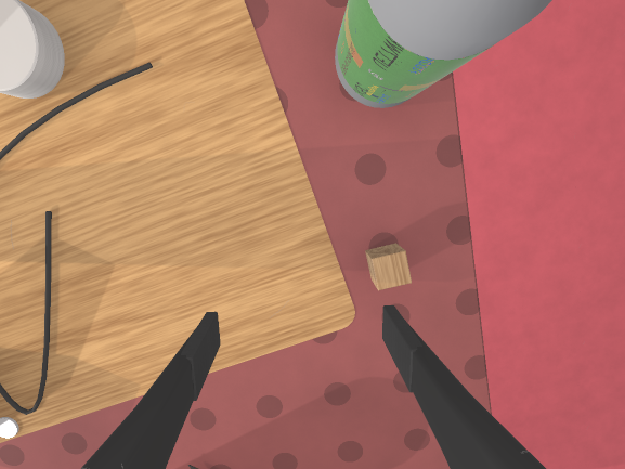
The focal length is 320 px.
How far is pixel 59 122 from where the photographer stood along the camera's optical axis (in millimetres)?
209

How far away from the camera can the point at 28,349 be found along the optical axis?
0.24m

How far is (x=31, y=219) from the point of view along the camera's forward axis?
0.22 metres

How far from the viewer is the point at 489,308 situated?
0.92 meters

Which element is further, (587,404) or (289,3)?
(587,404)

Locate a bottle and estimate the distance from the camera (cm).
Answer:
(428,29), 10.2 cm

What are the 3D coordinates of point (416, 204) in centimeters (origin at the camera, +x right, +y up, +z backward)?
(7.2, 2.1, -22.8)

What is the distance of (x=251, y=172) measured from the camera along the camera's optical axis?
0.22 metres

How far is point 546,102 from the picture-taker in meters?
0.82

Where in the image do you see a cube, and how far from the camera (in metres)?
(388,266), 0.213 metres

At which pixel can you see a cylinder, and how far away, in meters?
[4,43], 0.179 meters

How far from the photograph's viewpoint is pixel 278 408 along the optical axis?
0.847ft

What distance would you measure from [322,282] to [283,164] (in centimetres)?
8.8

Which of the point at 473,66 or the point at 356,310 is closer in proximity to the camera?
the point at 356,310

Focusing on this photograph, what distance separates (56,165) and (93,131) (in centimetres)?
3.6

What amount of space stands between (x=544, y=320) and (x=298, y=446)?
37.03 inches

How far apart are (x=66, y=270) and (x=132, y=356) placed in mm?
81

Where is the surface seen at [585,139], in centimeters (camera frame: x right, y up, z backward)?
(67.7, 23.6, -83.7)

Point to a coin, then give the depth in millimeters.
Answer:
[7, 427], 251 millimeters

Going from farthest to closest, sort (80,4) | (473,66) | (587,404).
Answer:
1. (587,404)
2. (473,66)
3. (80,4)

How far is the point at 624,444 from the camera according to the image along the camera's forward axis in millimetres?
1026
